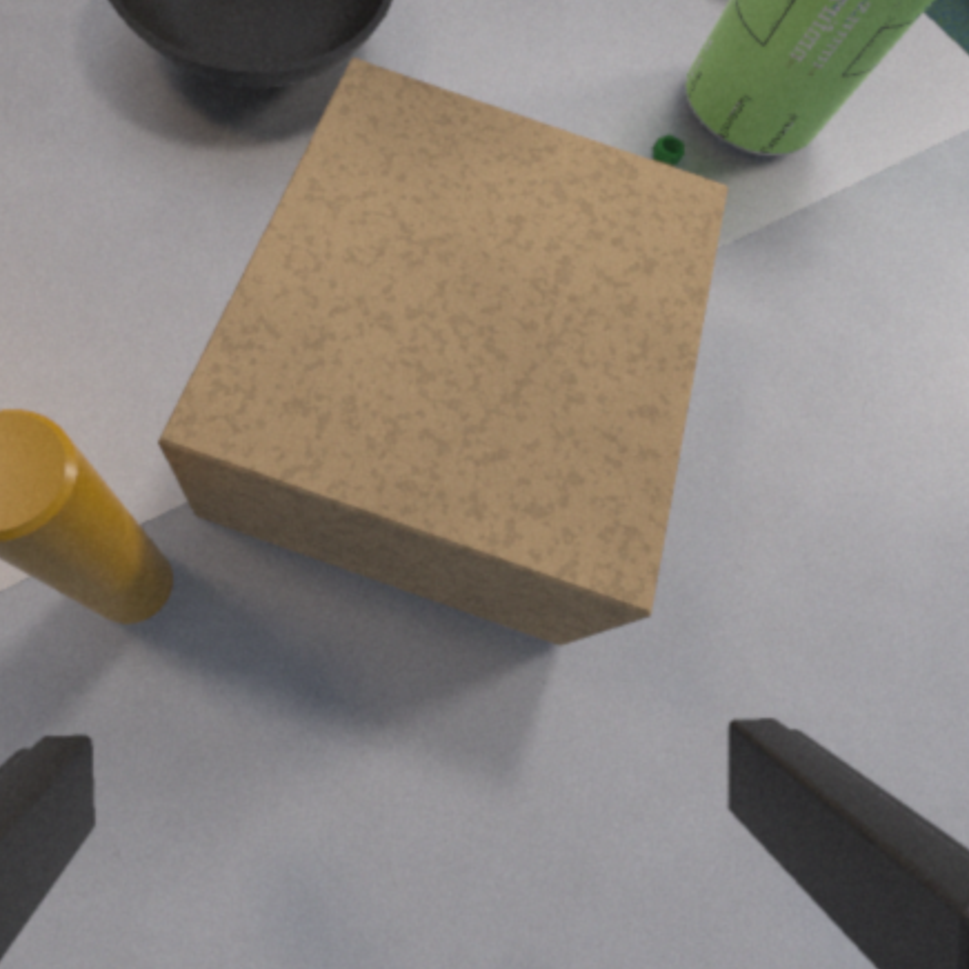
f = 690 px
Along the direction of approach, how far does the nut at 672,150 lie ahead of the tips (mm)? 148 mm
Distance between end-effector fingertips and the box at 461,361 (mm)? 82 mm
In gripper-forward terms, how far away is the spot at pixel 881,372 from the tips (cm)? 12.0 cm
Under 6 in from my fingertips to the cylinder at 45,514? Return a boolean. True
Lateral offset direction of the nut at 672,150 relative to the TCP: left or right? Right
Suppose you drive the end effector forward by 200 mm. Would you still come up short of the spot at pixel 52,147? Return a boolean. False
